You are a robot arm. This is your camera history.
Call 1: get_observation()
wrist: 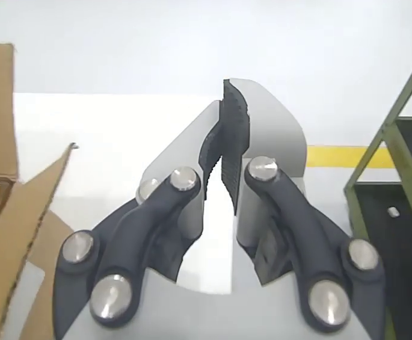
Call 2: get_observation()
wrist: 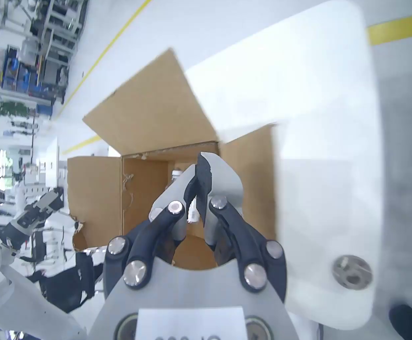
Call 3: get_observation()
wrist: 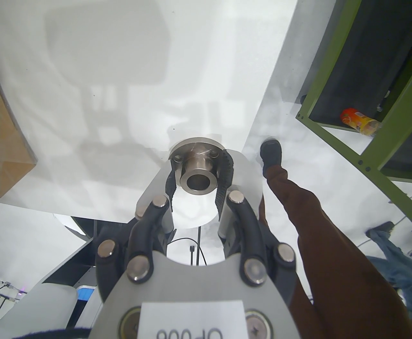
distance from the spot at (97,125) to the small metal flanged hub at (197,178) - 8.8 centimeters
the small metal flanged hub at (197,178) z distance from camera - 12.1 centimeters
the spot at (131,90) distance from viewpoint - 10.1 centimeters
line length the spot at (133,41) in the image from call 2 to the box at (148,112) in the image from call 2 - 231.3 centimeters
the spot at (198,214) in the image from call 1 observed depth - 9.5 centimeters
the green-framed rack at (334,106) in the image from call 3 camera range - 58.2 centimeters
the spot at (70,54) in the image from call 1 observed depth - 157.5 centimeters
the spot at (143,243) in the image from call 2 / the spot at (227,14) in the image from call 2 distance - 150.1 centimeters
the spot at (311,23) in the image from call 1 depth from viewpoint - 159.2 centimeters
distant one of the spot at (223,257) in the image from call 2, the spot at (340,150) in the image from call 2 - the spot at (340,150) in the image from call 2
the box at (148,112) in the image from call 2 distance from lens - 22.6 centimeters
